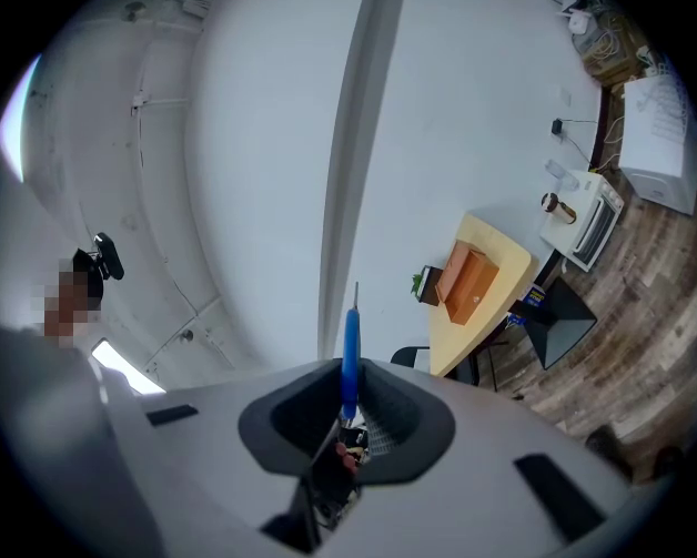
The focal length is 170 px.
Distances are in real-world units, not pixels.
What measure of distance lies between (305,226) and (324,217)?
149mm

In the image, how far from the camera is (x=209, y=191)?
1.162 meters

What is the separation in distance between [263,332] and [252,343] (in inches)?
33.40

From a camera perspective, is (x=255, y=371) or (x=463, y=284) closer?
(x=463, y=284)

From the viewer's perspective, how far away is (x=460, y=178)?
68.6 centimetres

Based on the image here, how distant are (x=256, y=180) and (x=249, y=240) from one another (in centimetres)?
52.0

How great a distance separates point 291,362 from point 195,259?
2.004m

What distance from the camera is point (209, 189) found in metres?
1.150

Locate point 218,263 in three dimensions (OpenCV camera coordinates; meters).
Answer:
(-1.549, -0.183, 1.699)

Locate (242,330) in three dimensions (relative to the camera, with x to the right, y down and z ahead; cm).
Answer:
(-180.6, 87.0, 252.0)

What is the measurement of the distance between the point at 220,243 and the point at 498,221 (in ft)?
7.526

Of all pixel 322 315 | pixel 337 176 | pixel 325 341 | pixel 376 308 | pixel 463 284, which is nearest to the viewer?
pixel 463 284

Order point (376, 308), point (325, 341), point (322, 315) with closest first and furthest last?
1. point (376, 308)
2. point (322, 315)
3. point (325, 341)

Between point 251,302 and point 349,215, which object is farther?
point 251,302

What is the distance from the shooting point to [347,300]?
1.441 metres

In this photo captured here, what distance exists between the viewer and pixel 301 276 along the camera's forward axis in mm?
1256

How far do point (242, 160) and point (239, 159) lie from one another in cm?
4.3

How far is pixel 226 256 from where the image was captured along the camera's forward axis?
1.544m

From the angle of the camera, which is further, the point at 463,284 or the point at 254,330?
the point at 254,330

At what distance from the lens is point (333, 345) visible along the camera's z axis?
195.8cm

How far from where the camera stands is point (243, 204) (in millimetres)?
1100

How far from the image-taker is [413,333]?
1383 millimetres

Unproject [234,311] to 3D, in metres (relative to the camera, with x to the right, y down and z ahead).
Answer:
(-1.711, 0.485, 2.222)
